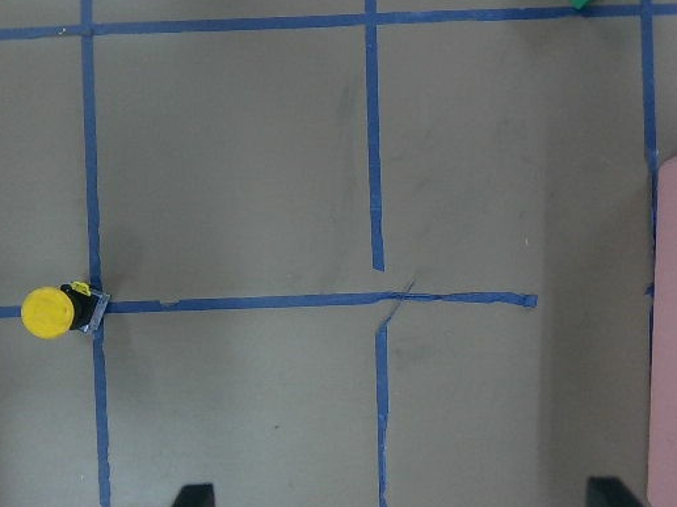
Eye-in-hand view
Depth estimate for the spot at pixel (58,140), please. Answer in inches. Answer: 20.8 inches
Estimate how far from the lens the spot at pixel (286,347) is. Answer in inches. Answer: 20.6 inches
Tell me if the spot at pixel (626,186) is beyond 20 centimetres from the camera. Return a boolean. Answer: True
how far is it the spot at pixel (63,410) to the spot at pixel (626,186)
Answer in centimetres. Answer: 52.1 centimetres
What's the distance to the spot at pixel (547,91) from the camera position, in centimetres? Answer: 51.9 centimetres
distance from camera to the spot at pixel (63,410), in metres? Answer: 0.526 metres
